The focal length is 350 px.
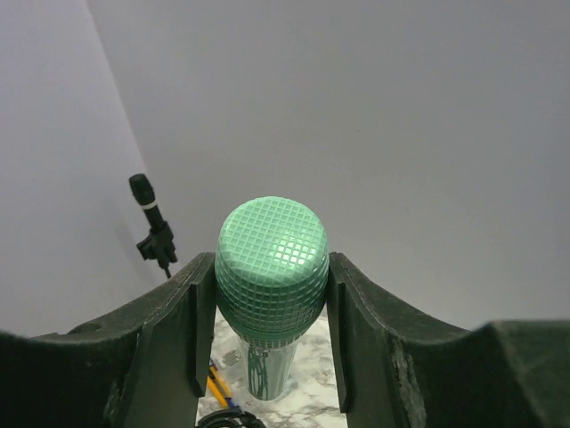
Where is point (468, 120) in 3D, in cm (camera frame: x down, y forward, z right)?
(-16.0, 58.4, 30.6)

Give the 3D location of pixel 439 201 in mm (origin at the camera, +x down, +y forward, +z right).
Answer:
(-27, 671, 293)

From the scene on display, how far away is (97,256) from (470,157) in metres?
0.81

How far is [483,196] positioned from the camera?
2.078 feet

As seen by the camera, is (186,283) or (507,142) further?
(507,142)

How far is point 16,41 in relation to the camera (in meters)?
0.65

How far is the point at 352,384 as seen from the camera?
9.0 cm

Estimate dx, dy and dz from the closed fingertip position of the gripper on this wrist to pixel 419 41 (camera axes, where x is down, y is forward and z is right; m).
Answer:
(-0.301, 0.411, 0.220)

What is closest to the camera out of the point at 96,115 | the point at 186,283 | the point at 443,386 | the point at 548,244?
the point at 443,386

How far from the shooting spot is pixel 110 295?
838mm

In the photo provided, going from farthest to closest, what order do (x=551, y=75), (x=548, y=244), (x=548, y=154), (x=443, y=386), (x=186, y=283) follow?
(x=548, y=244)
(x=548, y=154)
(x=551, y=75)
(x=186, y=283)
(x=443, y=386)

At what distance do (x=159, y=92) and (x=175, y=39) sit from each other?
130 millimetres

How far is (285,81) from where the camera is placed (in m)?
0.68

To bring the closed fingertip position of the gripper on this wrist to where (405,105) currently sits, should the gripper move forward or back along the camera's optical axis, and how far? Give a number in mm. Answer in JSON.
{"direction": "forward", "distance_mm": 465}

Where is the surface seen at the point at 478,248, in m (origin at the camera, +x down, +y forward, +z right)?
(0.064, 0.683, 0.376)

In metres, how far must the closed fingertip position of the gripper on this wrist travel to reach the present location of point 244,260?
0.04

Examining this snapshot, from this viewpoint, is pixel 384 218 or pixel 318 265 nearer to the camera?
pixel 318 265

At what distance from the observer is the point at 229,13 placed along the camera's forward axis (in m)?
0.67

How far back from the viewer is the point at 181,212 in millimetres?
973

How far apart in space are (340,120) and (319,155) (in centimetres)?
8.7

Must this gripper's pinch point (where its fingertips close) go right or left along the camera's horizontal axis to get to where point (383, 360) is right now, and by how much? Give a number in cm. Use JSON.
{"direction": "right", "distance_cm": 2.3}

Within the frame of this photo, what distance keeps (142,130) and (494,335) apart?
965mm

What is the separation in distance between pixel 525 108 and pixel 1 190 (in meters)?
0.91

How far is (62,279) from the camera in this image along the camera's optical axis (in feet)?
2.40

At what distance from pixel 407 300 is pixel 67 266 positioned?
2.481 ft

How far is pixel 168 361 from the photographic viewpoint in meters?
0.08

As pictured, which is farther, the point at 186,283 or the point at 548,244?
the point at 548,244
